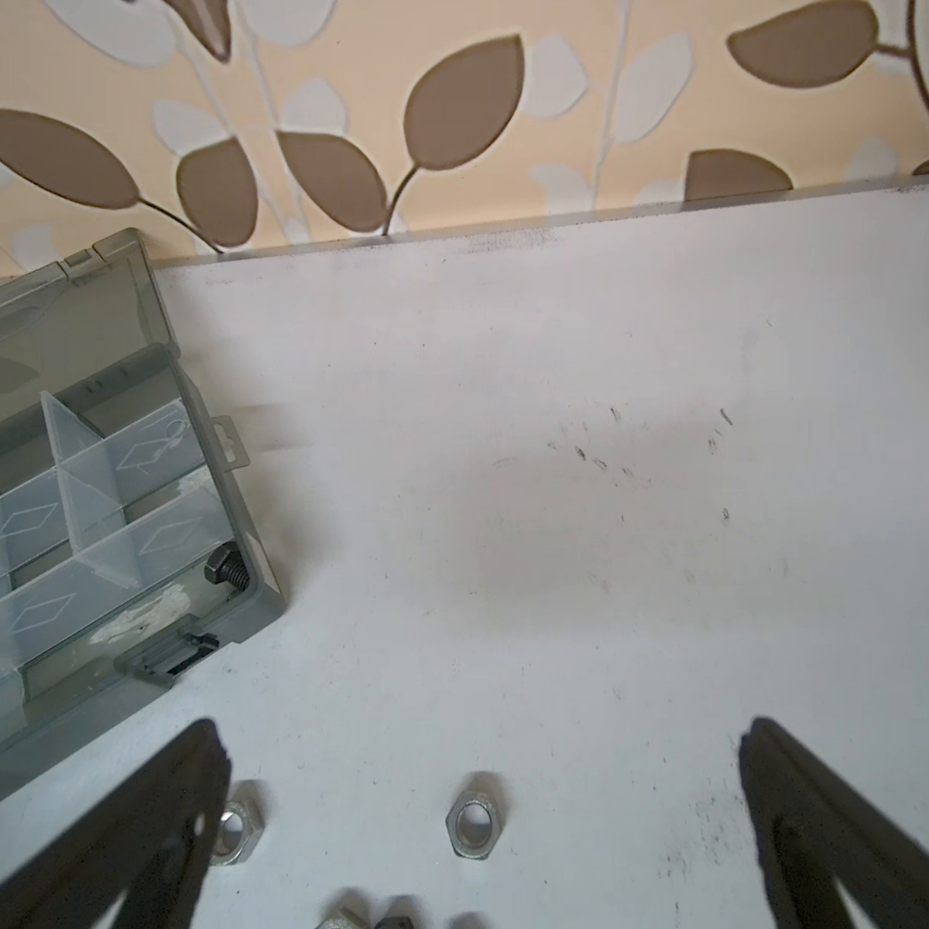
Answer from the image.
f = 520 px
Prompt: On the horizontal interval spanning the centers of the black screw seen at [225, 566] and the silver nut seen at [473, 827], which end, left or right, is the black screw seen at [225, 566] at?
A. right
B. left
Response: B

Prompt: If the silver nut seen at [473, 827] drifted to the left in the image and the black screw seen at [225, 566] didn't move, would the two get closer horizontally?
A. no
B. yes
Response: B

